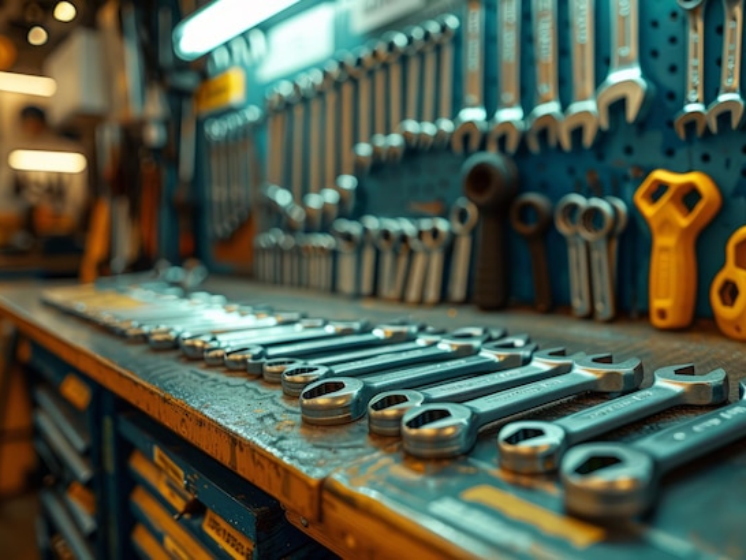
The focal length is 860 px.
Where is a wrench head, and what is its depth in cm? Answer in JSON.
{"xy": [607, 481], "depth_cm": 42.7}
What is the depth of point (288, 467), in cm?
51.4
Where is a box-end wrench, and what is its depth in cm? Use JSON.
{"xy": [681, 445], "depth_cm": 47.9}
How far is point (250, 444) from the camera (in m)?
0.552
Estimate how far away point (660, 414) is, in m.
0.583
